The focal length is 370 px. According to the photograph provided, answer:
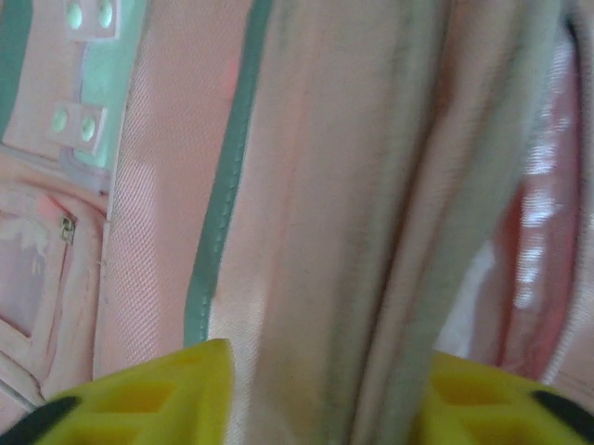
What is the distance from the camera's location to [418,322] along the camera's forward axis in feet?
0.236

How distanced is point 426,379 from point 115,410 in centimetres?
5.7

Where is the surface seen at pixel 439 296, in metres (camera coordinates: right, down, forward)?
(0.028, 0.015, 0.072)

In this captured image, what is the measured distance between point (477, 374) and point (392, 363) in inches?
0.64

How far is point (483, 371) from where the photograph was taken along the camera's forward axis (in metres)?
0.071

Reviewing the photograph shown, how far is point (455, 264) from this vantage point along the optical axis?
72 millimetres

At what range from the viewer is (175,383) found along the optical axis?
0.070 metres

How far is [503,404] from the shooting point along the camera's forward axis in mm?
61

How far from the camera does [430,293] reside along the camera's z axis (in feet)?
0.236

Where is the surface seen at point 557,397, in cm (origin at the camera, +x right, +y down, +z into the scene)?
(4.5, 3.0, 6.2)

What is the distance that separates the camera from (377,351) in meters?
0.075

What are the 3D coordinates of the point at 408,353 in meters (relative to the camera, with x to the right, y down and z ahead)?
(0.022, 0.026, 0.071)

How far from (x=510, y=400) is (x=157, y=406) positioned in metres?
0.065

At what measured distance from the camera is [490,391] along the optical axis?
6.6cm

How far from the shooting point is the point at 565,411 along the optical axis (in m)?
0.058

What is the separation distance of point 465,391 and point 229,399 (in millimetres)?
54
